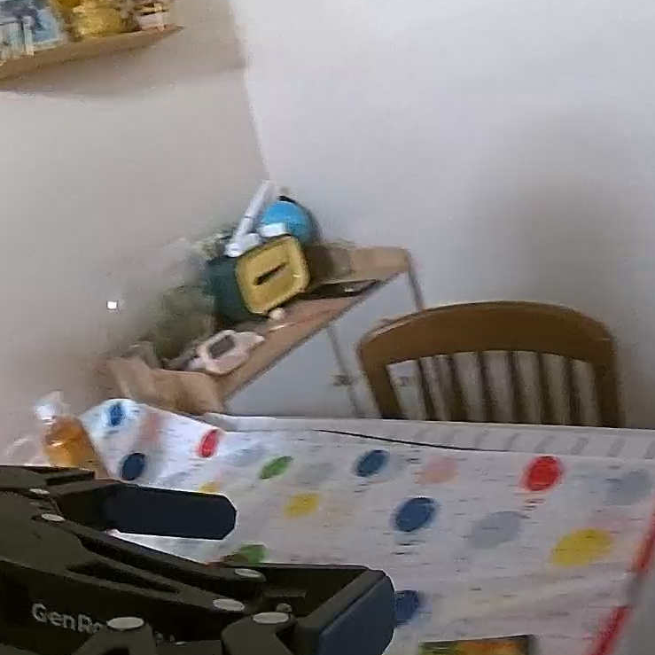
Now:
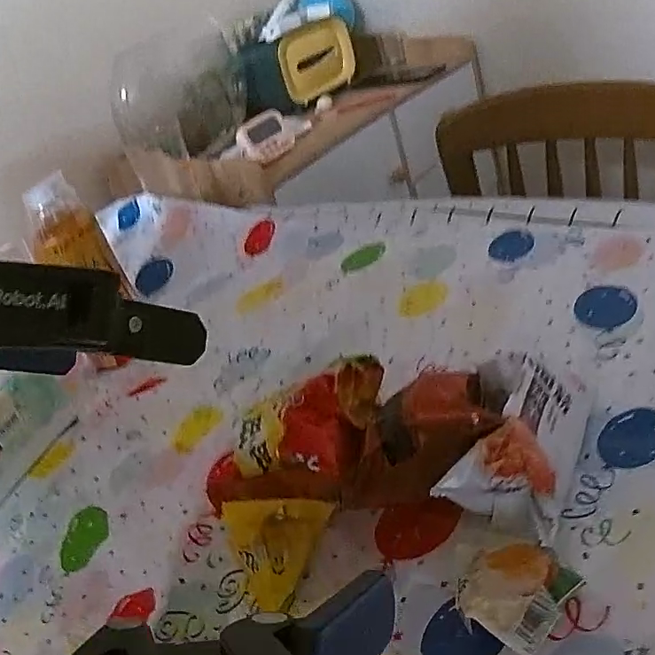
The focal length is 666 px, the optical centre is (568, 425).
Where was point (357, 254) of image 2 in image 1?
[271, 465]
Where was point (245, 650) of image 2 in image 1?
on the gripper
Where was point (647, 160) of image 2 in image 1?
[526, 369]
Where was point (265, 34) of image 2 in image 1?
[230, 249]
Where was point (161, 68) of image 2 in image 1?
[143, 282]
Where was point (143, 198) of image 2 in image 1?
[125, 401]
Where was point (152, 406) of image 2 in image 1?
hidden
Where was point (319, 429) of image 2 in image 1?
hidden
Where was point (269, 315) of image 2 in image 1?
hidden
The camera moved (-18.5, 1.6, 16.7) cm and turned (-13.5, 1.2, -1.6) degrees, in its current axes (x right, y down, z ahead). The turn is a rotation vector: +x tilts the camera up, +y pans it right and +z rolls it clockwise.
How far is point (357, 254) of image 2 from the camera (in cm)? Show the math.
In image 1: (271, 465)
Lens distortion: too large to triangulate
Depth by eye: about 56.6 cm
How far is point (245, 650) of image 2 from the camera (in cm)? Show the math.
In image 1: it moves with the camera, so can't triangulate
Depth by eye: about 7.8 cm
